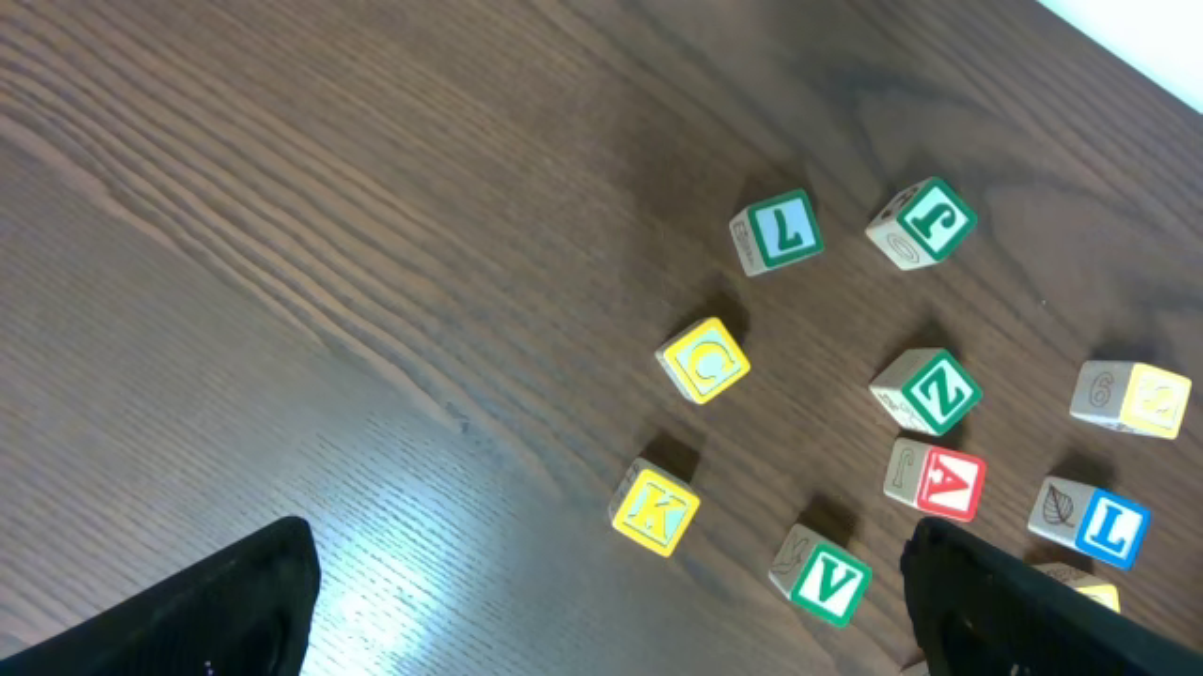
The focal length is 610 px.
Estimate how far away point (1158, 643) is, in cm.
6.0
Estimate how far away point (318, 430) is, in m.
0.292
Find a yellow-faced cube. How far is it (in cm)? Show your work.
Pixel: (703, 359)
Opposite edges: (682, 330), (725, 390)
Apparent size = √((725 - 682)² + (390 - 330)²) = 74 px
Actual size ≈ 3.3 cm
Distance from the camera = focal length · actual size / apparent size = 610 · 3.3 / 74 = 27.2 cm
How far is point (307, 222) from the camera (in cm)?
29.5
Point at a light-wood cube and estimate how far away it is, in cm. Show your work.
Pixel: (925, 387)
Opposite edges: (899, 359), (955, 423)
Apparent size = √((955 - 899)² + (423 - 359)²) = 85 px
Actual size ≈ 3.8 cm
Distance from the camera = focal length · actual size / apparent size = 610 · 3.8 / 85 = 27.3 cm
